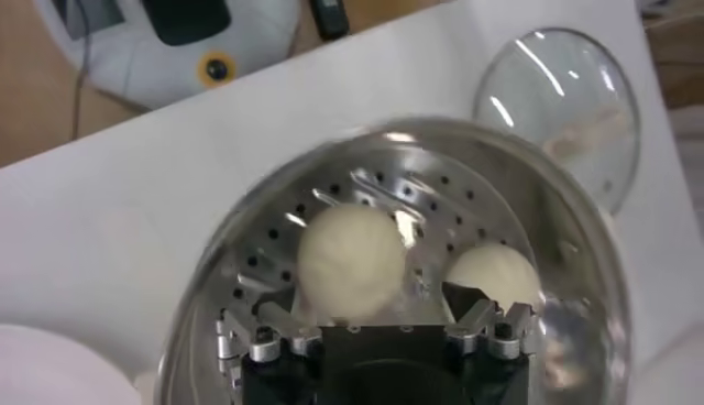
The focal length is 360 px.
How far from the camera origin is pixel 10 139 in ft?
3.047

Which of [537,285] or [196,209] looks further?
[196,209]

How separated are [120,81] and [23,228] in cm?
61.8

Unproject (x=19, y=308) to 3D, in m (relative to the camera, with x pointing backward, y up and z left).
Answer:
(-0.328, -0.091, 0.306)

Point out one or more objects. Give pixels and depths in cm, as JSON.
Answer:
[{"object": "baozi", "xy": [351, 263], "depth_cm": 22.3}]

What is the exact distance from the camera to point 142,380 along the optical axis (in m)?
0.352

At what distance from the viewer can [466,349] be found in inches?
5.89

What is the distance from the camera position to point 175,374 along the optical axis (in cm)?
20.2

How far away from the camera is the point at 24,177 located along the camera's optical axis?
1.072 ft

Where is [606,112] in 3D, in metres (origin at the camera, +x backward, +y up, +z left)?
(-0.522, 0.140, -0.366)

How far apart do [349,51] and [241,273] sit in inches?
11.35

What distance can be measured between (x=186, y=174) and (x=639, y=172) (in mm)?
632

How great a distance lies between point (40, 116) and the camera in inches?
37.08

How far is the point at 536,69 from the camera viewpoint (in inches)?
19.30

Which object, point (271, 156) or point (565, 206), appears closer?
point (565, 206)

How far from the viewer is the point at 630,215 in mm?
543

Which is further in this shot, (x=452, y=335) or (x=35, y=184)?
(x=35, y=184)

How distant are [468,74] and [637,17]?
319 mm
